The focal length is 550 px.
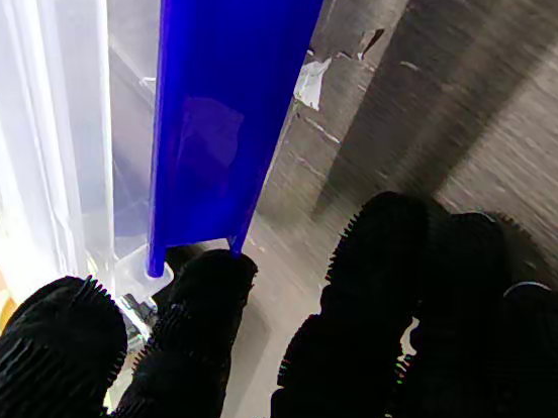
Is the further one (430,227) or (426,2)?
(430,227)

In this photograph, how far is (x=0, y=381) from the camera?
77 mm

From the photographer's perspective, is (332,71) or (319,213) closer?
(332,71)

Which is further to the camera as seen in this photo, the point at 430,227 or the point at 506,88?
the point at 430,227

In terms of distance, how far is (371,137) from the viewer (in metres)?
0.123

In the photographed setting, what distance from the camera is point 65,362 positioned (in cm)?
8.3

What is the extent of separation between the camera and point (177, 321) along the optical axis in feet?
0.403

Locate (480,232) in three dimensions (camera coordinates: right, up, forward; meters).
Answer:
(0.040, -0.005, 0.113)

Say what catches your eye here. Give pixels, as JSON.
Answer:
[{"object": "blue latch", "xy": [251, 4]}]

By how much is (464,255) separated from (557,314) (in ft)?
0.065

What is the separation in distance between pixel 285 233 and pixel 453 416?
7.7 centimetres

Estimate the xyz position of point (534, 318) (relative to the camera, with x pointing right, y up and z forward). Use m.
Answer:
(0.046, -0.020, 0.104)

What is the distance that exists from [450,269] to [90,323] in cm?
7.1

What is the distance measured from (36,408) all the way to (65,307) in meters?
0.019

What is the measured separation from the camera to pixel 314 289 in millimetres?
171

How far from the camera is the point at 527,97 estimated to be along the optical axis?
0.093m

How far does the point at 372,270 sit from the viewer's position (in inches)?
4.61

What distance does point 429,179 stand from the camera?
0.385 ft
